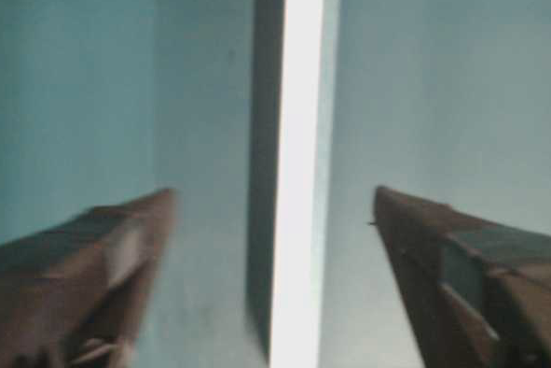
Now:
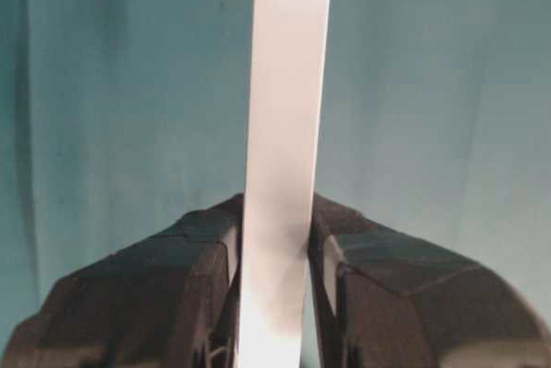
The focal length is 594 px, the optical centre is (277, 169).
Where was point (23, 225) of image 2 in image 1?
out of view
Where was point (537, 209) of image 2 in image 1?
out of view
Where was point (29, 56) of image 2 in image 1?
out of view
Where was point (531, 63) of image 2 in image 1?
out of view
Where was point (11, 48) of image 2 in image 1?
out of view
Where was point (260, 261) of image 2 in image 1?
moved
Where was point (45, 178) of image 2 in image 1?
out of view
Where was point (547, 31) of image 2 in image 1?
out of view
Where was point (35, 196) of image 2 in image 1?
out of view
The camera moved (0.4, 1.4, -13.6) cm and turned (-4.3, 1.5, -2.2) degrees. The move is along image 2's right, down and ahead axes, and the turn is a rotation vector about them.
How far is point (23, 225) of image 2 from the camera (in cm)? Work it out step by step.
Same point in image 1: out of view, so can't triangulate
Estimated depth ≈ 41.8 cm
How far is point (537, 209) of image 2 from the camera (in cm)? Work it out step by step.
Same point in image 1: out of view, so can't triangulate
Estimated depth ≈ 44.5 cm
